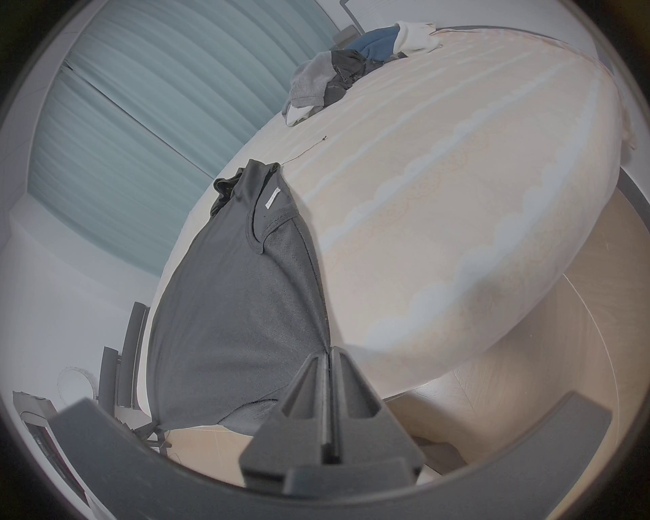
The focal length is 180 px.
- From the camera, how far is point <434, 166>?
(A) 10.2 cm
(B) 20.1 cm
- A
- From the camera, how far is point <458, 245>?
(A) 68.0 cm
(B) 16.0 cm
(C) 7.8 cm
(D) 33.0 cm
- C
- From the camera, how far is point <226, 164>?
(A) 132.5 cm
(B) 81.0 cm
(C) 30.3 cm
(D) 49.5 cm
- A
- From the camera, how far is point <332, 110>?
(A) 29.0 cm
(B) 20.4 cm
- A
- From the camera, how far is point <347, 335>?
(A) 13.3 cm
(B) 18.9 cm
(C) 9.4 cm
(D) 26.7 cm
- C
